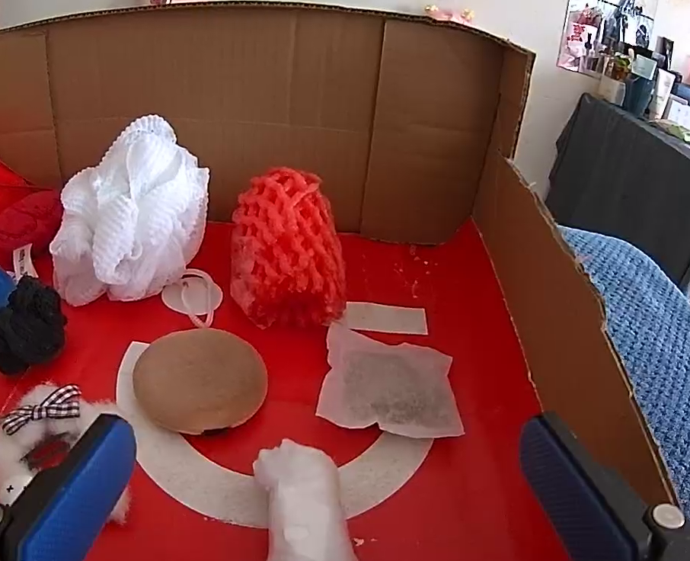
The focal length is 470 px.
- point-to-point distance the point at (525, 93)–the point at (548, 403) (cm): 14.8
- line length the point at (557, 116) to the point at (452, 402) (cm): 128.2
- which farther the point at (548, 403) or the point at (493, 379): point at (493, 379)
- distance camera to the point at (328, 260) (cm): 20.3
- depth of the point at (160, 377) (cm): 17.1
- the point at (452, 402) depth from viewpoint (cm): 17.9
